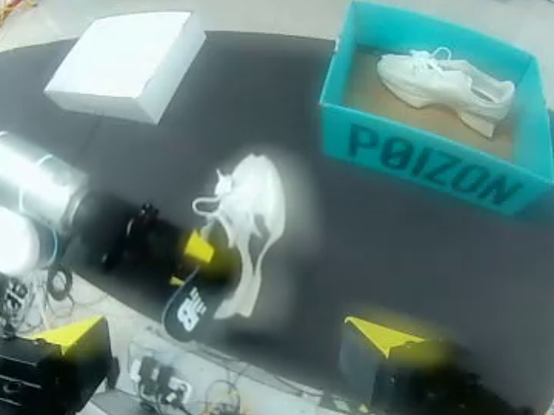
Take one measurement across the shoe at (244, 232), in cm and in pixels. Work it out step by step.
Actual size ≈ 21.8 cm
Endpoints: (232, 171), (257, 295)
Size in pixels = sqrt((257 - 232)^2 + (295 - 171)^2) = 126 px
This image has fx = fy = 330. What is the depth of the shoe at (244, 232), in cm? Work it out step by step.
Depth = focal length * actual size / size in pixels = 330 * 21.8 / 126 = 57.1 cm
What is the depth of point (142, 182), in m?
0.684
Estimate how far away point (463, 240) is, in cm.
46.1
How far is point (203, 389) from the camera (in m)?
1.098
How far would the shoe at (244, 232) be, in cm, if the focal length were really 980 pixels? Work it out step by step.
Depth = focal length * actual size / size in pixels = 980 * 21.8 / 126 = 169.6 cm
